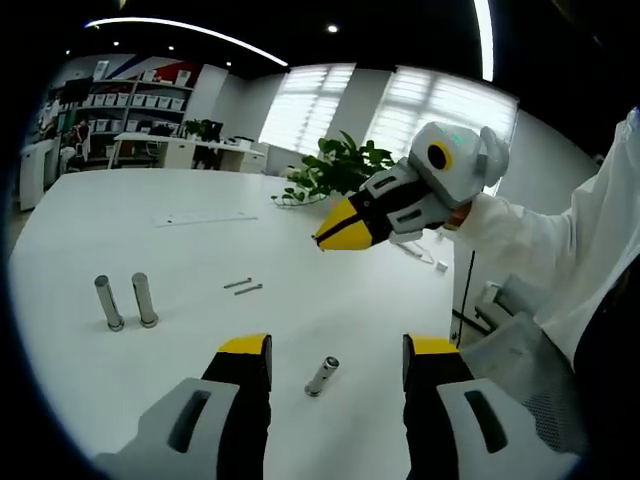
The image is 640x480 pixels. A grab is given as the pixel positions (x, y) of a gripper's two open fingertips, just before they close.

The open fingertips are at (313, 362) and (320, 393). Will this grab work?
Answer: Yes

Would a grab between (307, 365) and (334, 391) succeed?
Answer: Yes

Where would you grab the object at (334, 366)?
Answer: [[307, 368], [337, 386]]

